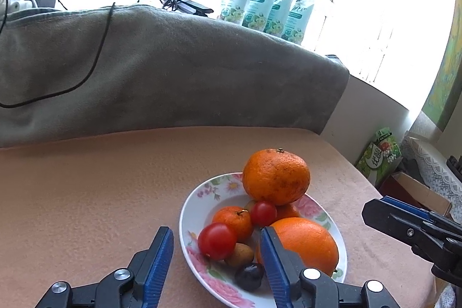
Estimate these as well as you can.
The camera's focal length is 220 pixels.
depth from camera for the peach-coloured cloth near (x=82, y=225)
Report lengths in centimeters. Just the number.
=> 19.1
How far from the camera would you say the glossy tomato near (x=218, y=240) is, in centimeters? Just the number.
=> 17.5
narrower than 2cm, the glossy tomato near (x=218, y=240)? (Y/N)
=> N.
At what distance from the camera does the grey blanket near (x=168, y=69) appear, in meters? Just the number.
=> 0.262
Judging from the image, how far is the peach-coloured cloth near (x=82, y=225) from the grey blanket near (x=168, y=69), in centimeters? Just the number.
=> 21.5
